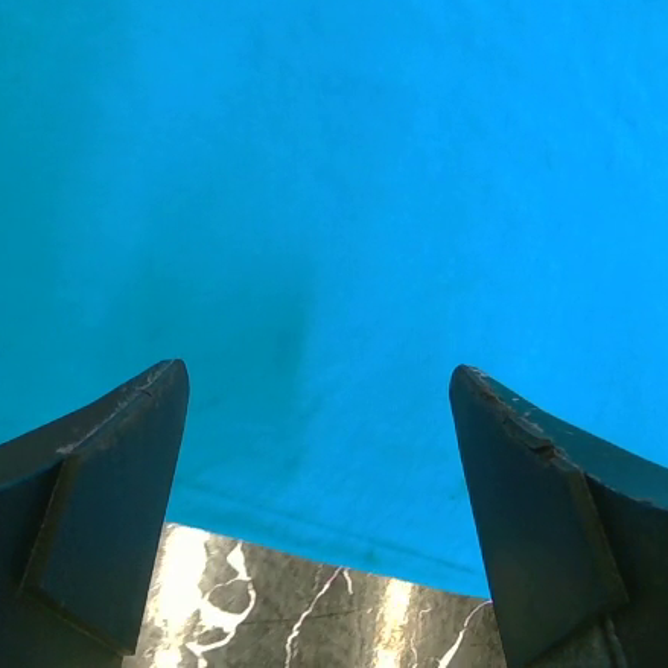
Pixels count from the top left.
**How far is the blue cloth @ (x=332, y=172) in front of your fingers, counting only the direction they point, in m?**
0.122 meters forward.

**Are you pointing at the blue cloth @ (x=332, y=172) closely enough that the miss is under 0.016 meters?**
no

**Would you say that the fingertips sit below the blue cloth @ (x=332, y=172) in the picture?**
Yes.

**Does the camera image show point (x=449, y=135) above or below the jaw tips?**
Above.

